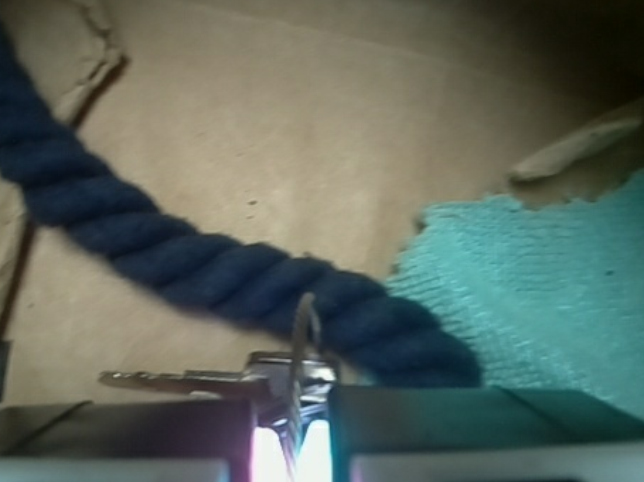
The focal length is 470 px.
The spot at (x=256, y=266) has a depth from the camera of 9.2cm.
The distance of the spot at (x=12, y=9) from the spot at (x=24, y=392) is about 8.8cm.
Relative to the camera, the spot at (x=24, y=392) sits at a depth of 8.9cm.
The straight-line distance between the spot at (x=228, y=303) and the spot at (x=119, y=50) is 6.5cm.
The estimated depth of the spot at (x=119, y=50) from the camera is 10.4cm.
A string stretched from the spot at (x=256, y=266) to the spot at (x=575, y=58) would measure 9.5cm.
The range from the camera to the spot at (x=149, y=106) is 10.6cm.
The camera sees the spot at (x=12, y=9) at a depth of 10.1cm.
